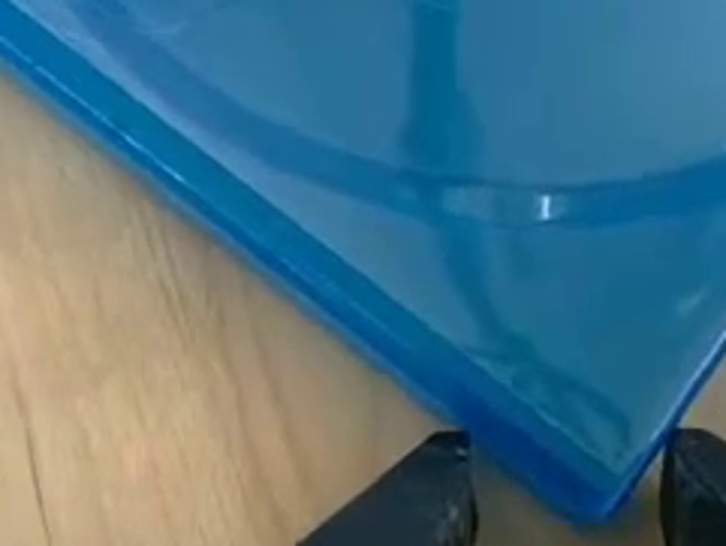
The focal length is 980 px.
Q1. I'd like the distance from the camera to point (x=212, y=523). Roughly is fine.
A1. 11 centimeters

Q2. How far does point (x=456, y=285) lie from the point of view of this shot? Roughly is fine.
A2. 11 centimeters

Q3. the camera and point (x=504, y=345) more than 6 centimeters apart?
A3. Yep

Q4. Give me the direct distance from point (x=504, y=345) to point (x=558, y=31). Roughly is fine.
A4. 4 centimeters

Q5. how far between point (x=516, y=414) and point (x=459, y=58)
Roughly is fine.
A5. 5 centimeters

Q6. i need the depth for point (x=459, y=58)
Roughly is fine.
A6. 13 centimeters

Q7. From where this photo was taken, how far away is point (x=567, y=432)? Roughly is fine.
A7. 11 centimeters

